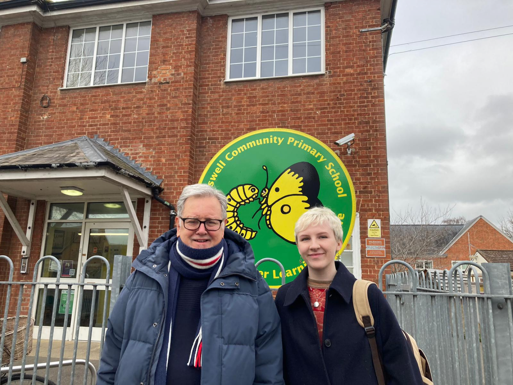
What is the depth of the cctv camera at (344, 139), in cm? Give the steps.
Edges: (335, 144), (354, 134)
Physical size ~ 40.3 cm
Apparent size = sqrt((354 - 335)**2 + (144 - 134)**2) = 21 px
Focal length ~ 350 px
Depth = focal length * physical size / apparent size = 350 * 40.3 / 21 = 671.7 cm
